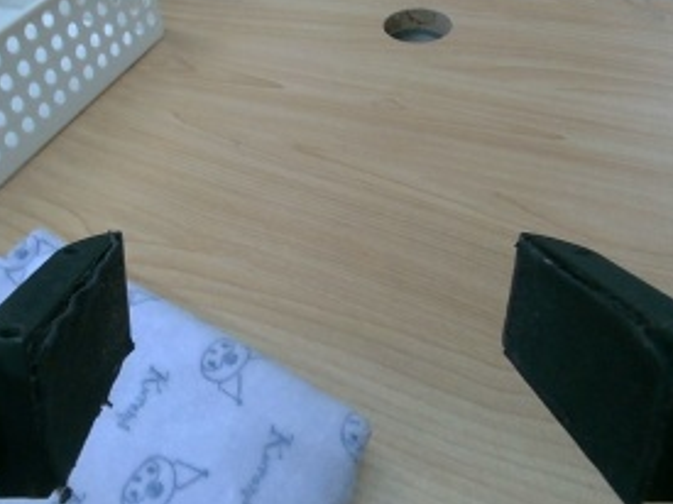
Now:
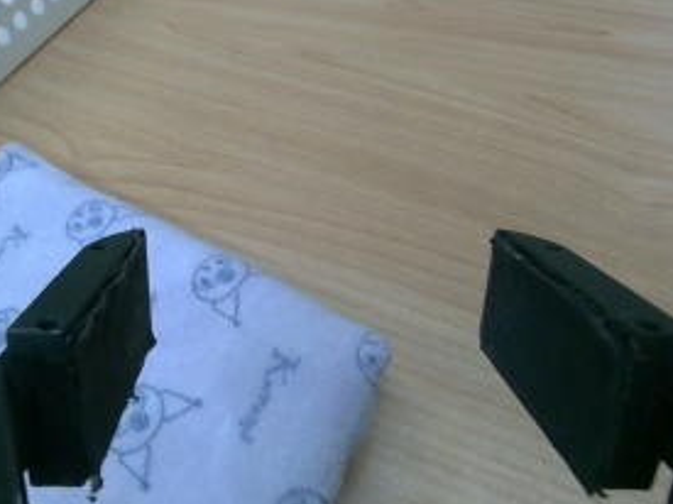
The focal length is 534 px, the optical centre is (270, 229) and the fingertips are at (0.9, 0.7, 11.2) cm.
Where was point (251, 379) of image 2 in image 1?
[251, 453]
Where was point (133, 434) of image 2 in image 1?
[149, 500]
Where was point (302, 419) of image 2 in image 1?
[295, 489]
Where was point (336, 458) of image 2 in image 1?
out of view
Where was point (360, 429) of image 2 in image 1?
[344, 498]
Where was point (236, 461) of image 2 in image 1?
out of view
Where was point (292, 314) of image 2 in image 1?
[287, 395]
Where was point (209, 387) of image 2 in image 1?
[215, 459]
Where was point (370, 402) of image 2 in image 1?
[352, 474]
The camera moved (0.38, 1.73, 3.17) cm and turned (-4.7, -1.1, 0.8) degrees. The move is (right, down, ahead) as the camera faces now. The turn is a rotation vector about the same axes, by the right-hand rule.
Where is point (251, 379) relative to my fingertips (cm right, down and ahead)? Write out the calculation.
Match in image 1: (251, 453)
Lens distortion: small
With the camera's turn undone = (251, 453) rotated by (4.7, 1.1, -0.8) degrees = (264, 403)
Parallax in y = 403 - 379 = 24 px
Pixels from centre = 403 - 229 = 174 px
Depth = (focal length · move down - pixels from centre · move ahead) / parallax = (534 · 1.73 - 174 · 3.17) / 24 = (923.82 - 551.58) / 24 = 372.24 / 24 = 15.5 cm
Right of the camera = (x - centre x) · depth / focal length = (251 - 270) · 15.5 / 534 = -0.6 cm
Down from the camera = (y - centre y) · depth / focal length = (379 - 229) · 15.5 / 534 = 4.4 cm
From the fingertips = (right, down, depth) - fingertips = (-0.6, 4.4, 15.5) - (0.9, 0.7, 11.2) = (-1.5, 3.7, 4.3) cm
Would closing now pinch that exact spot? no
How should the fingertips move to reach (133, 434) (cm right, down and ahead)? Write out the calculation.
Match in image 1: (149, 500)
Lens distortion: small
With the camera's turn undone = (149, 500) rotated by (4.7, 1.1, -0.8) degrees = (167, 448)
Parallax in x = 167 - 133 = 34 px
Pixels from centre = 167 - 270 = -103 px
Depth = (focal length · move right - pixels from centre · move ahead) / parallax = (534 · 0.38 - (-103) · 3.17) / 34 = (202.92 - (-326.51)) / 34 = 529.43 / 34 = 15.6 cm
Right of the camera = (x - centre x) · depth / focal length = (133 - 270) · 15.6 / 534 = -4.0 cm
Down from the camera = (y - centre y) · depth / focal length = (434 - 229) · 15.6 / 534 = 6.0 cm
From the fingertips = (right, down, depth) - fingertips = (-4.0, 6.0, 15.6) - (0.9, 0.7, 11.2) = (-4.9, 5.3, 4.4) cm
Would closing now pinch that exact spot? no
